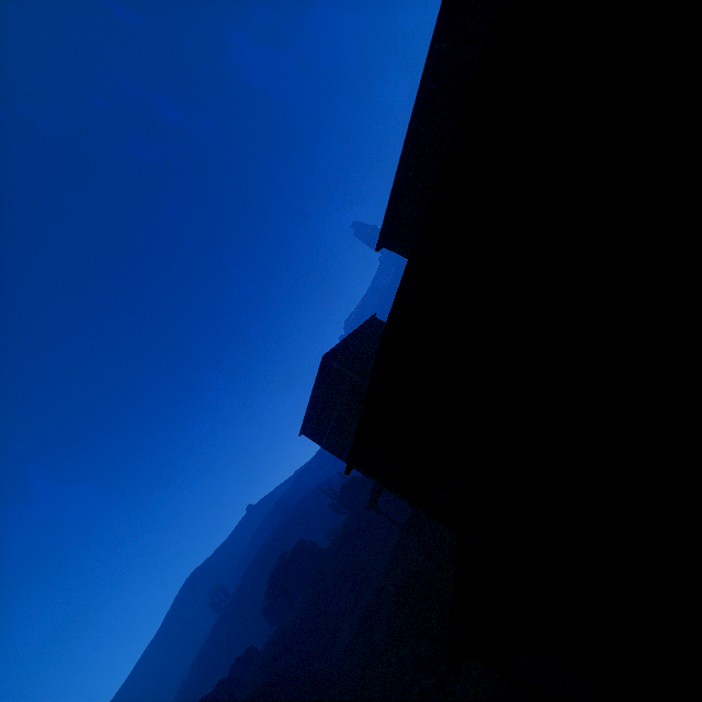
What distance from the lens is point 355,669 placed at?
20.6 m

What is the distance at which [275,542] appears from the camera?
69875 mm

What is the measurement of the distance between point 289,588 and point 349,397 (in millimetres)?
37740

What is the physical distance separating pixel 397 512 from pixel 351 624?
1119cm

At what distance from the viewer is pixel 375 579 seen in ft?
109

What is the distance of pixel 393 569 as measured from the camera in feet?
82.7

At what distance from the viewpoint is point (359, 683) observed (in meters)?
18.6

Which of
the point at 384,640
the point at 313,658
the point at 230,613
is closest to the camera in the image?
the point at 384,640

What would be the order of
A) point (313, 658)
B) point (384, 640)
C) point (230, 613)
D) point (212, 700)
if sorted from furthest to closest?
1. point (230, 613)
2. point (212, 700)
3. point (313, 658)
4. point (384, 640)

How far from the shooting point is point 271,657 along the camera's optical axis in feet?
112

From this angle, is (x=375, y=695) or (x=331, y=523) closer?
(x=375, y=695)

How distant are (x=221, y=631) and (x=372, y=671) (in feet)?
211

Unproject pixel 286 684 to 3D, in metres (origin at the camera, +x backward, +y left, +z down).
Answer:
(-24.53, 4.48, 23.34)

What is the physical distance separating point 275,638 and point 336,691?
19485 millimetres

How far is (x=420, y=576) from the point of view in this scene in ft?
60.3

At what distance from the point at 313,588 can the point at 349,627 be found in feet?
27.0

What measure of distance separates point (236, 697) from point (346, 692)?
20642 mm

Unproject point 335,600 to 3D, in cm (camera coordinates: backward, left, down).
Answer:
(-3528, 160, 2508)

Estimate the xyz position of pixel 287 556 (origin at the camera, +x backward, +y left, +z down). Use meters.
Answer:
(-49.34, 8.87, 28.91)

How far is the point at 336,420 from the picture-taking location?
25750mm

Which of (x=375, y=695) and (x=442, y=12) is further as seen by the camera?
(x=375, y=695)

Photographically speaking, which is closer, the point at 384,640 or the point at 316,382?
the point at 384,640

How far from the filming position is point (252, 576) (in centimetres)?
6725
